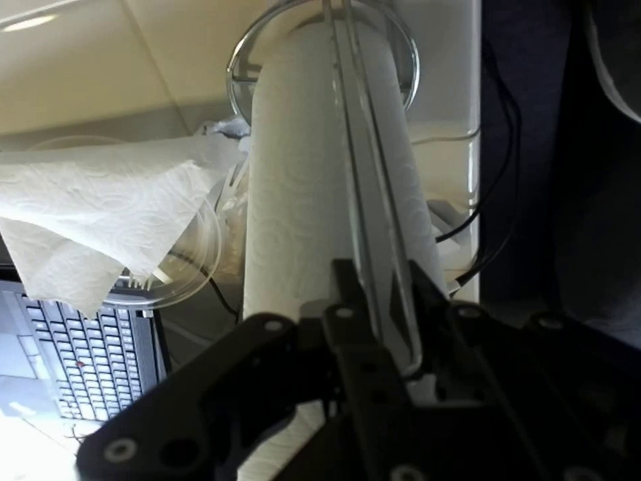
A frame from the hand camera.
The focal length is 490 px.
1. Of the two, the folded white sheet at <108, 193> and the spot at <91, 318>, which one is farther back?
the spot at <91, 318>
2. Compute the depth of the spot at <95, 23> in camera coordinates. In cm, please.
approximately 30.1 centimetres
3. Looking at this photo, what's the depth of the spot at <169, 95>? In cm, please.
approximately 33.9 centimetres
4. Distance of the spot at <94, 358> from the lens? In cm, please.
approximately 54.9 centimetres
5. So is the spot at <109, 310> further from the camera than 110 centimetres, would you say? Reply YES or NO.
NO
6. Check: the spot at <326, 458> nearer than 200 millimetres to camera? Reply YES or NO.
YES
